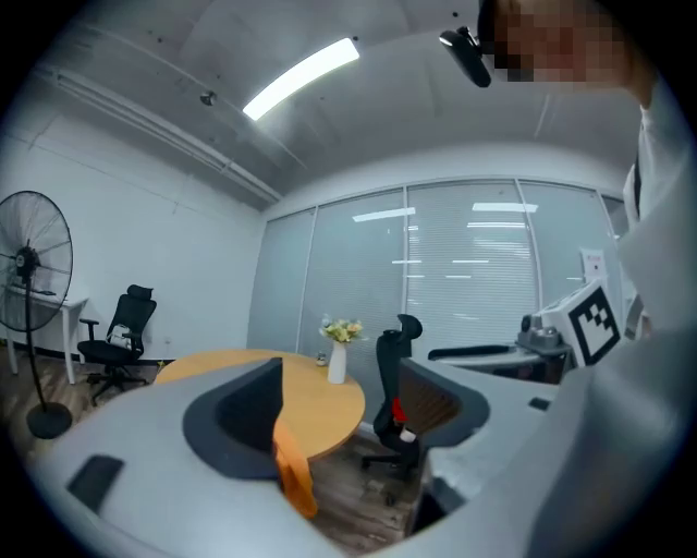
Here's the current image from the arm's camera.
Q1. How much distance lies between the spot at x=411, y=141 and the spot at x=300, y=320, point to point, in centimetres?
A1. 257.2

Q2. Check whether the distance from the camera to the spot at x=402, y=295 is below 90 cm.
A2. No

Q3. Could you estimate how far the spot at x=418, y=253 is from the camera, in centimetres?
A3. 132.9

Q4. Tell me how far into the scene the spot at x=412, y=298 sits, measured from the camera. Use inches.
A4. 50.6

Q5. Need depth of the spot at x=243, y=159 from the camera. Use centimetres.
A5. 203.6

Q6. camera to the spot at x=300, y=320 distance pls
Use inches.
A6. 71.1

